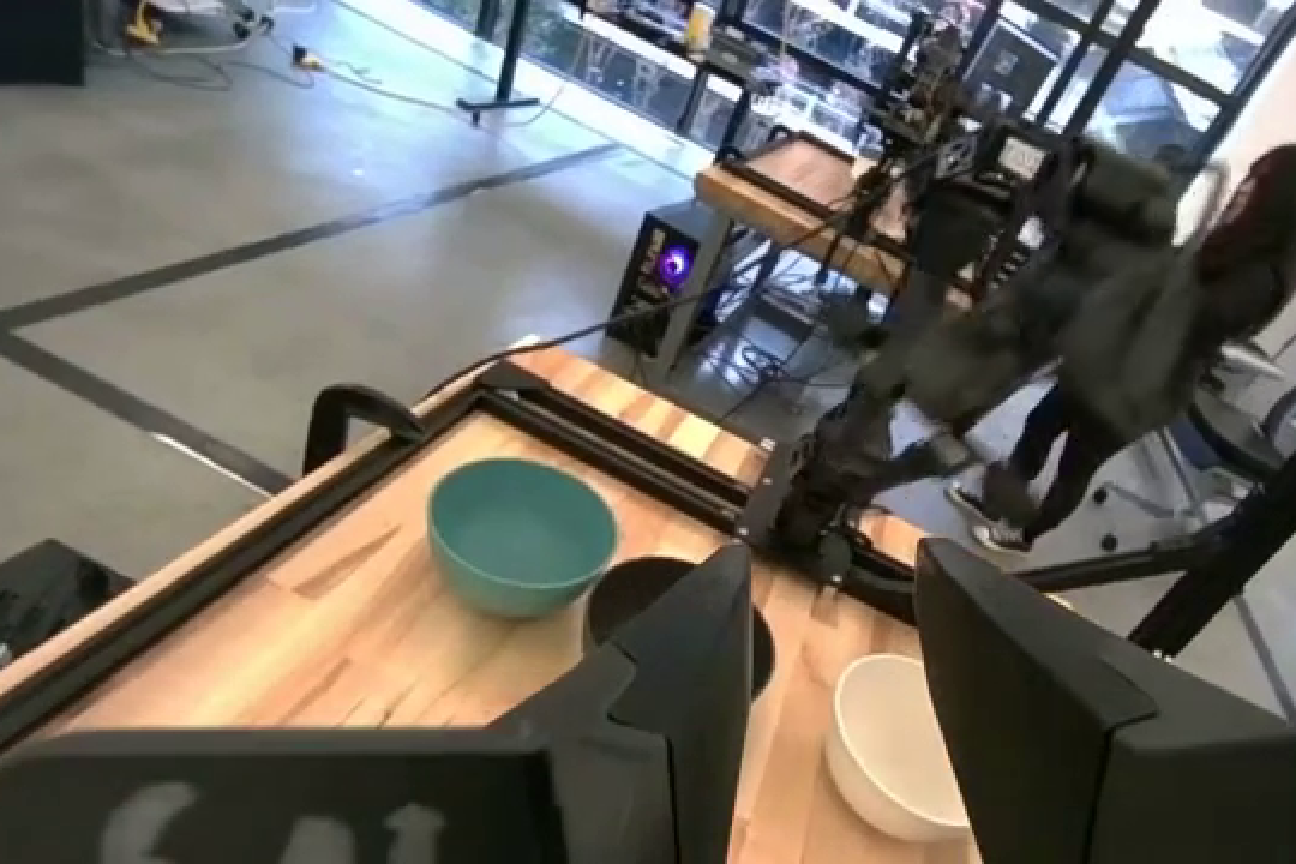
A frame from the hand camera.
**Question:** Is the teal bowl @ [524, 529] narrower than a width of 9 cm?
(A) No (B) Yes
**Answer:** (A) No

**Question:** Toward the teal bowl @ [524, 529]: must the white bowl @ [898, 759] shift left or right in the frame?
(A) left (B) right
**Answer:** (A) left

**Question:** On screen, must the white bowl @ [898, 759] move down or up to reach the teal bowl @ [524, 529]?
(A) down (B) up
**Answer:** (B) up

